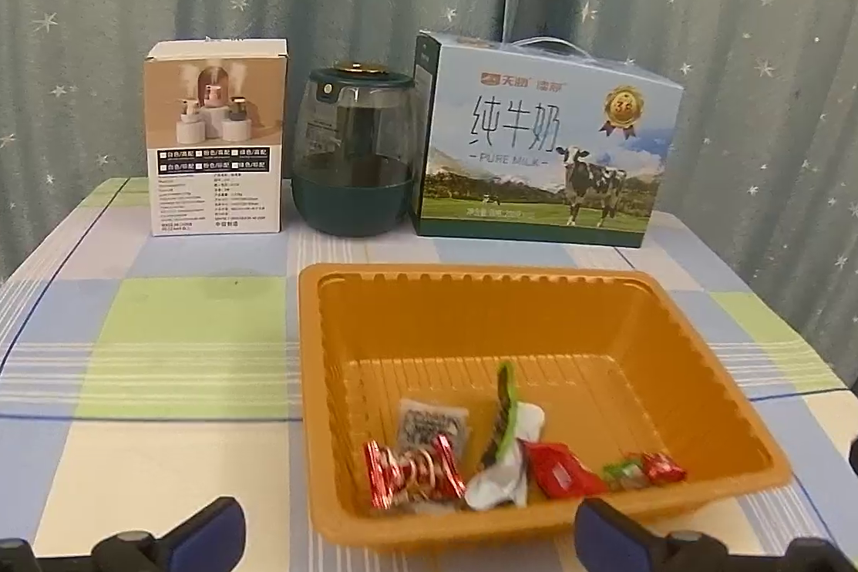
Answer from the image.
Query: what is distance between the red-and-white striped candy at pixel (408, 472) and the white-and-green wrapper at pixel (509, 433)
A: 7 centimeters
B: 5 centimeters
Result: A
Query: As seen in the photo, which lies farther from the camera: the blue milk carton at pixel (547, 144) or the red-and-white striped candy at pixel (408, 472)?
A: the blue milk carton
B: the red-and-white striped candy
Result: A
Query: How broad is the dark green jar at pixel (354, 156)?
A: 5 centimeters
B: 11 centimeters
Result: B
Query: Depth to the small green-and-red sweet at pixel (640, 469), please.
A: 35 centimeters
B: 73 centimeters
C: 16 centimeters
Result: A
